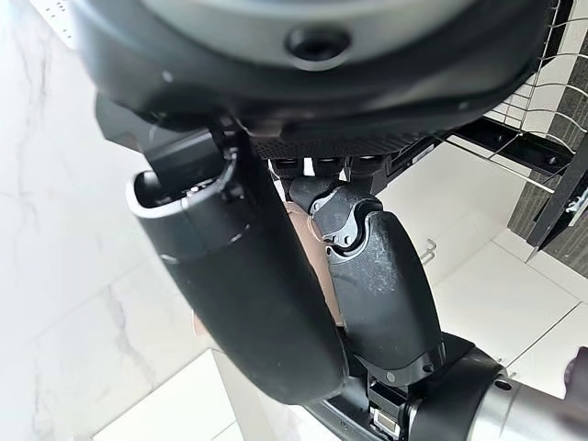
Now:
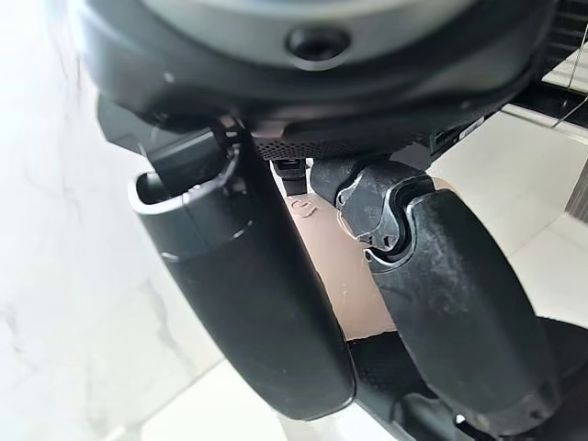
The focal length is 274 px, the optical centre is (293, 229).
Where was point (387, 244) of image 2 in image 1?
moved
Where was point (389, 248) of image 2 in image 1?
moved
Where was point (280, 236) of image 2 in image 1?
on the gripper
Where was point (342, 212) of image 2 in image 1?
moved
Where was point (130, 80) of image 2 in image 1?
on the gripper
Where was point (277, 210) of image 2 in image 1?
on the gripper
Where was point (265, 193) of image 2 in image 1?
on the gripper
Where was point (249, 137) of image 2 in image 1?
on the gripper
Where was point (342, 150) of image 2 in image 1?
on the gripper
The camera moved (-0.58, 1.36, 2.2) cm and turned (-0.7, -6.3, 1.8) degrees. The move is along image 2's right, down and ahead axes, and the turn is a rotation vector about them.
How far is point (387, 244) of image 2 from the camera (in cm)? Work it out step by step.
In image 1: it moved, so can't triangulate
Depth ≈ 7.5 cm
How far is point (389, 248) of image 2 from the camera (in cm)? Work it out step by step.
In image 1: it moved, so can't triangulate
Depth ≈ 7.3 cm
